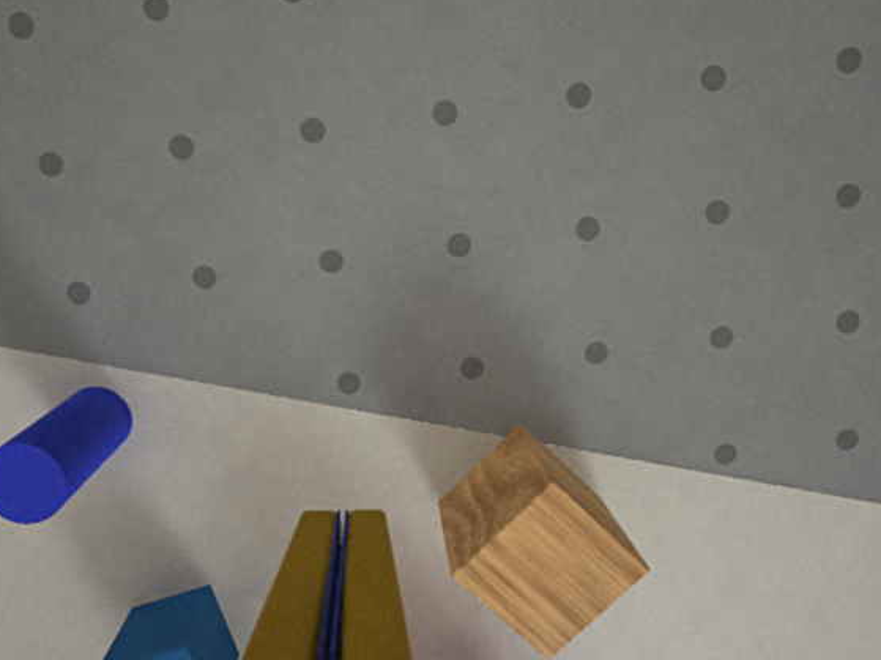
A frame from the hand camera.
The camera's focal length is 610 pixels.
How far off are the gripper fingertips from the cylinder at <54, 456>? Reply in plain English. The gap between the jaw tips and the cylinder at <54, 456> is about 4.3 inches.
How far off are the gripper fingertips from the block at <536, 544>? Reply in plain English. The gap between the jaw tips and the block at <536, 544> is about 3.6 inches.
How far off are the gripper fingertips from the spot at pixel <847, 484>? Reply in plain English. The gap between the jaw tips and the spot at pixel <847, 484> is about 9.0 inches.
